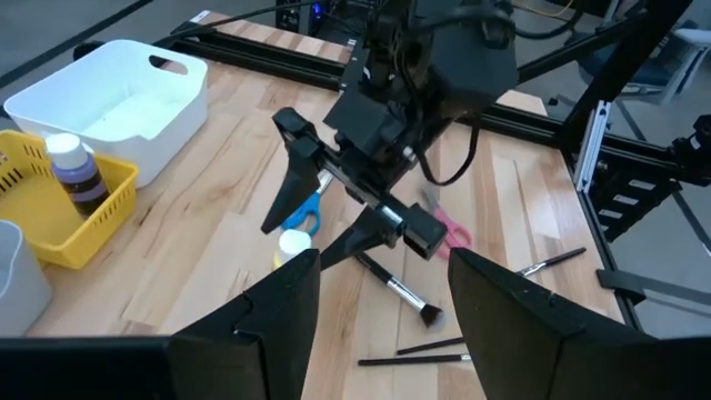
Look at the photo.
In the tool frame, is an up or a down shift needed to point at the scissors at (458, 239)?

Down

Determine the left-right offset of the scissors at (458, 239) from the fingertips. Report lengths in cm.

Right by 11.8 centimeters

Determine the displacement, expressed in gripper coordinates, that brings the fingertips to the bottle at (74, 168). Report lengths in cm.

Left by 27.3 centimeters, down by 2.7 centimeters and forward by 22.4 centimeters

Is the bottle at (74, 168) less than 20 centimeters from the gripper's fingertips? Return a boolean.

False

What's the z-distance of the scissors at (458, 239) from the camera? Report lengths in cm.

Approximately 46.4 centimeters

